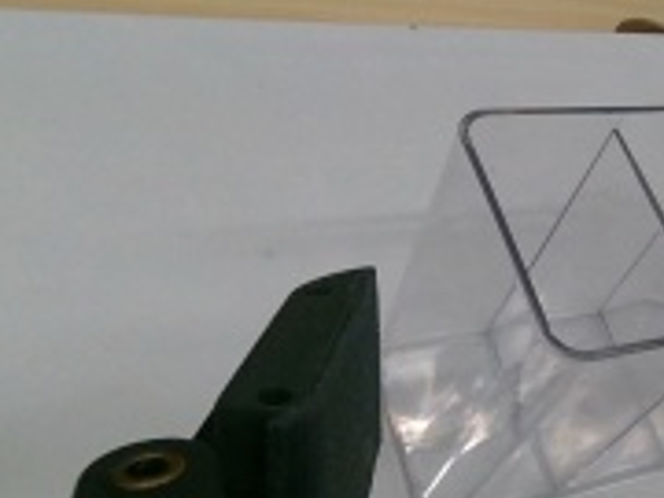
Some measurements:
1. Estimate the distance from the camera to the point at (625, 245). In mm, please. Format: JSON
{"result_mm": 233}
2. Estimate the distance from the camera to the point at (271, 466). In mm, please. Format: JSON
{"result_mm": 74}
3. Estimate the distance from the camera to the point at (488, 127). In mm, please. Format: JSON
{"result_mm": 173}
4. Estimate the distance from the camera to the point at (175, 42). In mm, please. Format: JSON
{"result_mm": 318}
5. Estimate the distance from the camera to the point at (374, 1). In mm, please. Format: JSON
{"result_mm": 385}
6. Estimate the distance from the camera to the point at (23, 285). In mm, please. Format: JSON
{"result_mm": 249}
